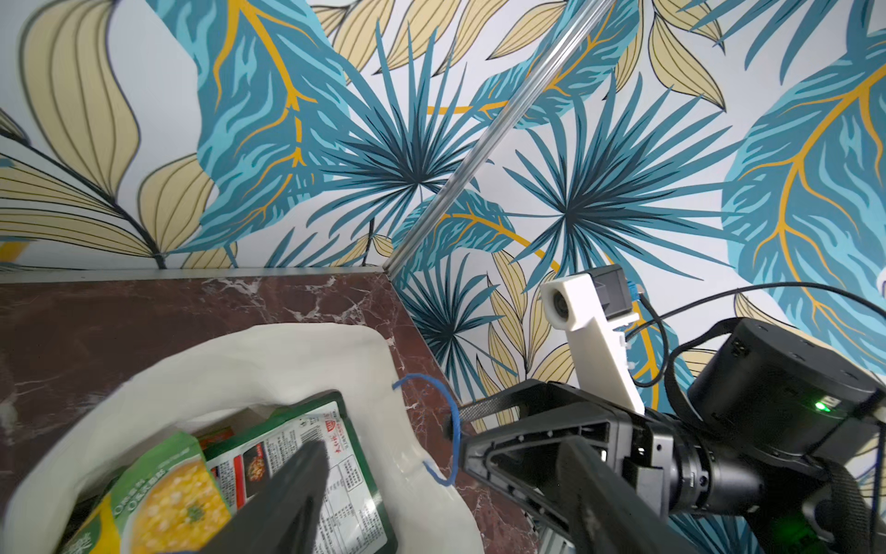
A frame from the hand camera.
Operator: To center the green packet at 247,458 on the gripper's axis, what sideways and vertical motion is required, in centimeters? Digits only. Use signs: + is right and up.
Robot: -20, -22
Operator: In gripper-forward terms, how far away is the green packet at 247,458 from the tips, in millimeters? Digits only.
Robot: 146
